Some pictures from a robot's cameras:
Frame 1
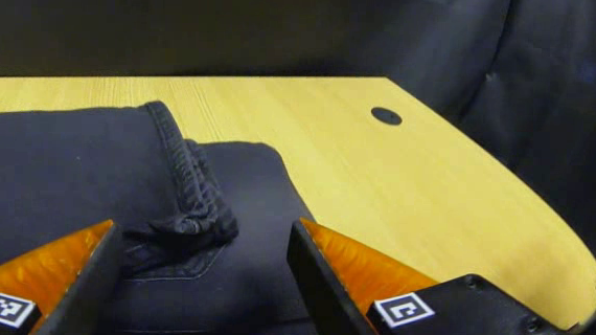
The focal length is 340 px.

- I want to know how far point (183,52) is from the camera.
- 0.404 meters
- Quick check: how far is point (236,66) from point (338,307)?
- 0.434 meters
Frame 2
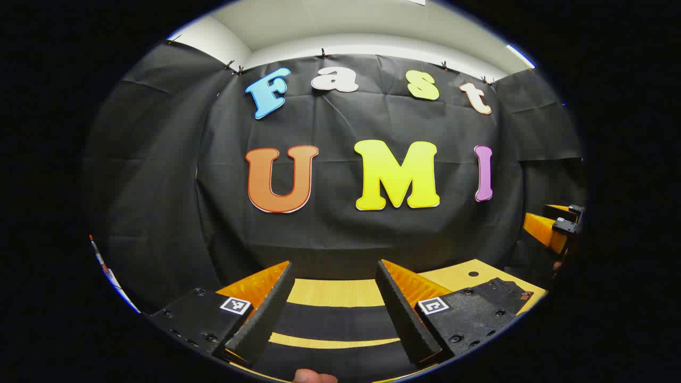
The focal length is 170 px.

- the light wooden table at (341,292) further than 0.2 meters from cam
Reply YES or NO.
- YES
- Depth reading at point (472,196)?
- 0.664 meters
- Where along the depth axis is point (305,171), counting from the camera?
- 0.664 meters
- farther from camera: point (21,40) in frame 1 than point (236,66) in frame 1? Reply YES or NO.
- NO
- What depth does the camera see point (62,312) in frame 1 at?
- 0.073 meters
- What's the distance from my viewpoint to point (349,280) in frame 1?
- 0.113 meters
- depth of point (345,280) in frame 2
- 0.659 meters
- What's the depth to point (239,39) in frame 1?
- 0.430 meters
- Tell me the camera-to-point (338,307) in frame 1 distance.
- 0.101 meters
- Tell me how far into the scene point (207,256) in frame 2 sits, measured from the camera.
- 0.591 meters
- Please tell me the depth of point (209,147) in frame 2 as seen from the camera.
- 0.615 meters
